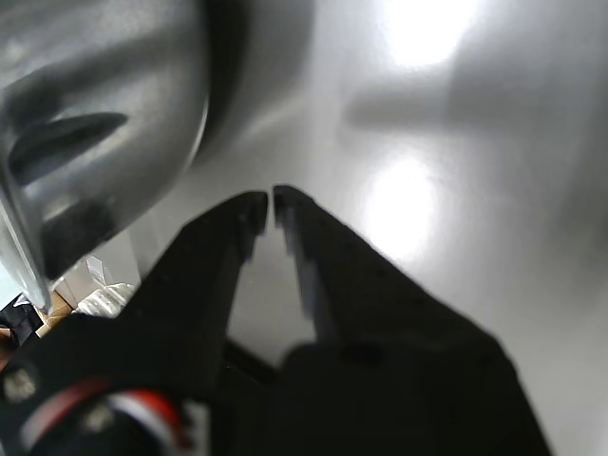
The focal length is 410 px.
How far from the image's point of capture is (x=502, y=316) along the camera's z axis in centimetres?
14.5

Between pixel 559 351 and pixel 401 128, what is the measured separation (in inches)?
4.50

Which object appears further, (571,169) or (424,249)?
(424,249)

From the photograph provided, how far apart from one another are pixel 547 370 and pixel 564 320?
0.109ft

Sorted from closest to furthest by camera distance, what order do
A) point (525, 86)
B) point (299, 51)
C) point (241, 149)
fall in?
point (525, 86) → point (299, 51) → point (241, 149)

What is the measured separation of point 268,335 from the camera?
10.23 inches

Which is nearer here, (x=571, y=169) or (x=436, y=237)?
(x=571, y=169)

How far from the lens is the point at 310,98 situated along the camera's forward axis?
13.8cm

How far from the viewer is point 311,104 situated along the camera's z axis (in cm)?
13.9

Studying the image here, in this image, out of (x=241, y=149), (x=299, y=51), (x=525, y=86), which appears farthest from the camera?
(x=241, y=149)

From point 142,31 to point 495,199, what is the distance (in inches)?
4.82

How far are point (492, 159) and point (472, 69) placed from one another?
2.9 cm

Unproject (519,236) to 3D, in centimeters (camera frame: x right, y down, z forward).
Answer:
(7.6, 0.2, 12.2)

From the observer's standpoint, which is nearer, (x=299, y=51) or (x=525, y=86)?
(x=525, y=86)

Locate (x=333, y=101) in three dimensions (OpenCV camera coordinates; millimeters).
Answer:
(13, -44, 133)

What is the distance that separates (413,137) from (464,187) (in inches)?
0.93

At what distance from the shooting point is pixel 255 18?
129 millimetres

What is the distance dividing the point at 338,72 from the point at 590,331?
0.452 ft

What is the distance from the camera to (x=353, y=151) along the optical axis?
0.466ft

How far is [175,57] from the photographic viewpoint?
118 mm

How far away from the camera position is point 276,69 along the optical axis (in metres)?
0.138

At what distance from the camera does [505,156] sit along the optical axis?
110 millimetres

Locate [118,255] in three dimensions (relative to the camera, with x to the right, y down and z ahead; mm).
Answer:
(-150, 21, 324)
